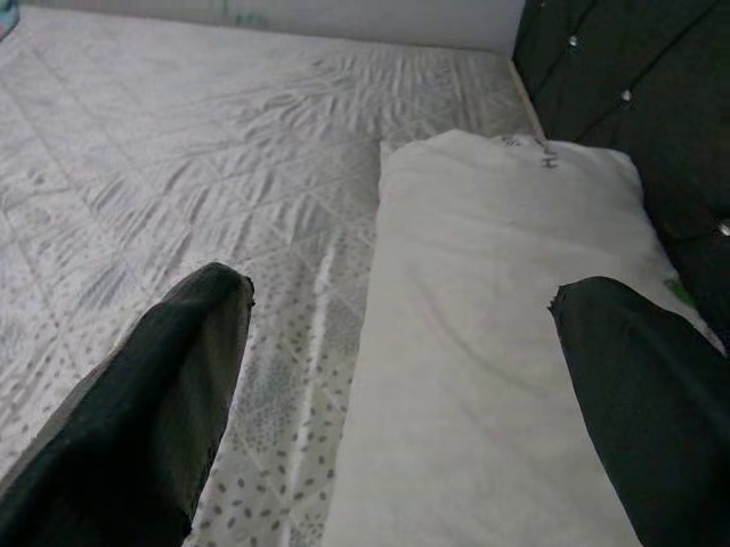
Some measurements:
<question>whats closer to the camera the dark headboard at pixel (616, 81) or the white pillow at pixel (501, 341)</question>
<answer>Pretty sure it's the white pillow.</answer>
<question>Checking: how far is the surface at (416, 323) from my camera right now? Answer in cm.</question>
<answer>It's 39.9 cm away.</answer>
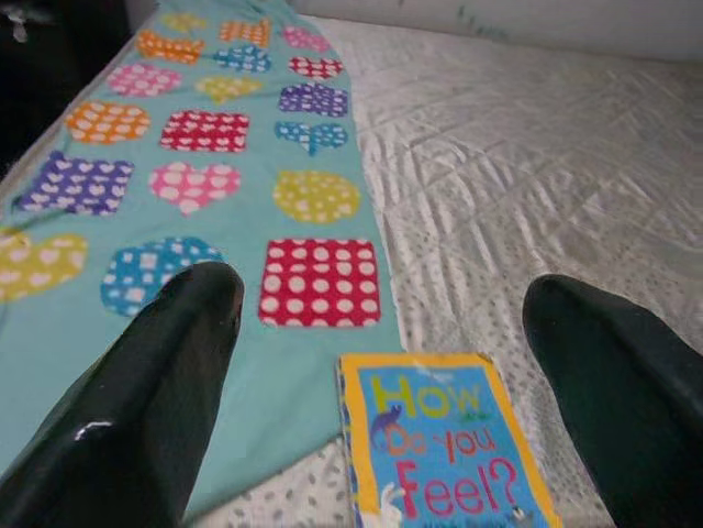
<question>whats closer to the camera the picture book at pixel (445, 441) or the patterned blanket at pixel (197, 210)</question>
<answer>Pretty sure it's the picture book.</answer>
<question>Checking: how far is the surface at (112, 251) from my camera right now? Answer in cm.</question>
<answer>It's 52.2 cm away.</answer>
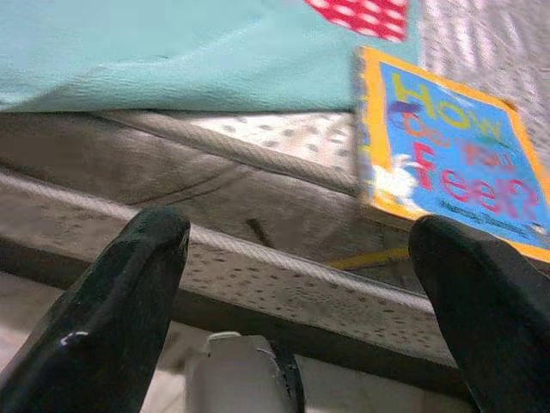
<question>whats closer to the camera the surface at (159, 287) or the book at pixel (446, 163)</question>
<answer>Pretty sure it's the surface at (159, 287).</answer>
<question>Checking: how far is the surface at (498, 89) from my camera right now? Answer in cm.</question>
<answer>It's 33.4 cm away.</answer>
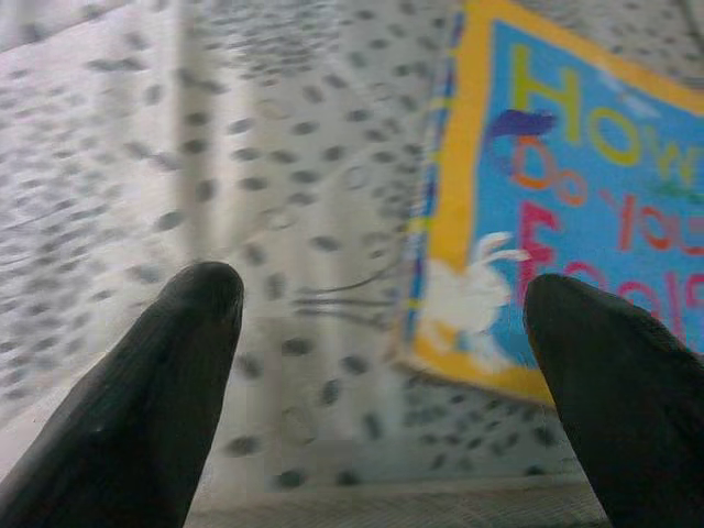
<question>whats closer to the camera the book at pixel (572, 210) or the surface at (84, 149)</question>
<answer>Pretty sure it's the surface at (84, 149).</answer>
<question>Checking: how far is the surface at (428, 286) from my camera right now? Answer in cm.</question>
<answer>It's 14.8 cm away.</answer>
